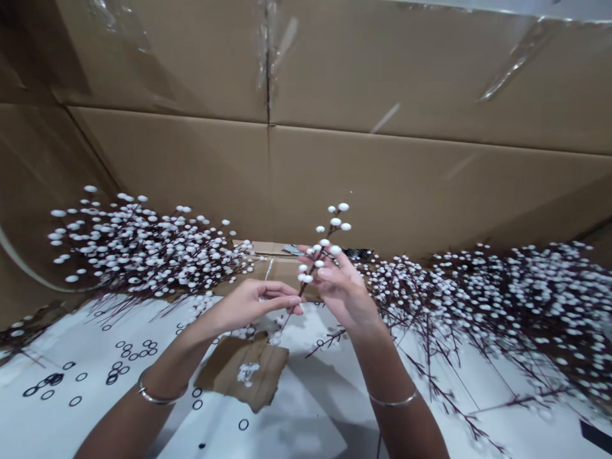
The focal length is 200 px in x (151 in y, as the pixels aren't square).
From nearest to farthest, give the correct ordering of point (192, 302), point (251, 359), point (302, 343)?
point (251, 359) → point (302, 343) → point (192, 302)

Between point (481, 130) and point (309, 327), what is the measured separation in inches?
22.97

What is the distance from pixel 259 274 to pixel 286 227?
0.630 feet

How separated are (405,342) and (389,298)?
0.114m

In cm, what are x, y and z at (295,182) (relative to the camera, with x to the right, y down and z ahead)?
(-2.3, -13.2, 42.7)

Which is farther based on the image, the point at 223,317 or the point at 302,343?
the point at 302,343

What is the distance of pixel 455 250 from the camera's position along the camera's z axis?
1.806ft

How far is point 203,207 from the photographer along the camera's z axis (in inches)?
19.23

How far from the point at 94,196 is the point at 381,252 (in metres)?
0.701

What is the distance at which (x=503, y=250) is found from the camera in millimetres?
558

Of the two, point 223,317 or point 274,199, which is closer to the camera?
point 223,317

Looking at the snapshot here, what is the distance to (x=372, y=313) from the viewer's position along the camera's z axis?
231 millimetres

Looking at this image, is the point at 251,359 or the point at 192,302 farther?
the point at 192,302

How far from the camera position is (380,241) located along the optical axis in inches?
21.49

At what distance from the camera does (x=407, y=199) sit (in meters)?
0.457

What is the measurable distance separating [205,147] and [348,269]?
392 millimetres

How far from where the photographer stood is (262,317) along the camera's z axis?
0.434 metres

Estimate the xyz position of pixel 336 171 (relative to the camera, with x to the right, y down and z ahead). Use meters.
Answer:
(0.061, -0.155, 0.411)

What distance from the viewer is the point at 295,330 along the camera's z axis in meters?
0.422

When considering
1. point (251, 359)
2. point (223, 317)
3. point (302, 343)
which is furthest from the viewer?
point (302, 343)

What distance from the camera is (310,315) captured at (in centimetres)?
44.3

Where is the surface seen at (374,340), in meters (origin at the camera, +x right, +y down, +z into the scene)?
(0.083, 0.180, 0.237)

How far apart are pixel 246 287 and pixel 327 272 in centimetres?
10.5
